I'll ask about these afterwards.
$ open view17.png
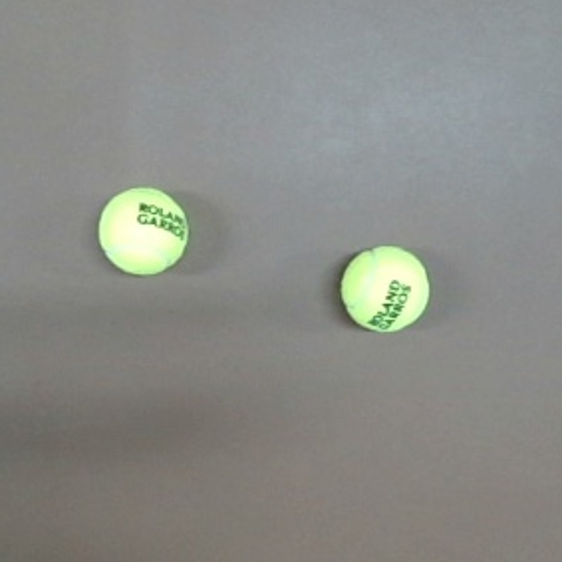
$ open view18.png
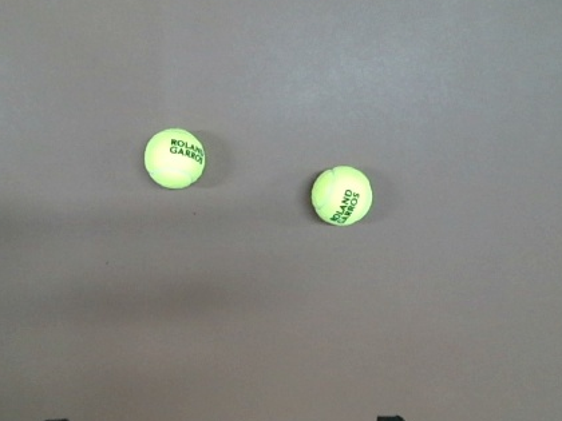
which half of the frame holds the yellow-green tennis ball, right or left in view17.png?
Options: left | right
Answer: left
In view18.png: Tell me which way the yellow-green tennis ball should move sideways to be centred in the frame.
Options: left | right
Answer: right
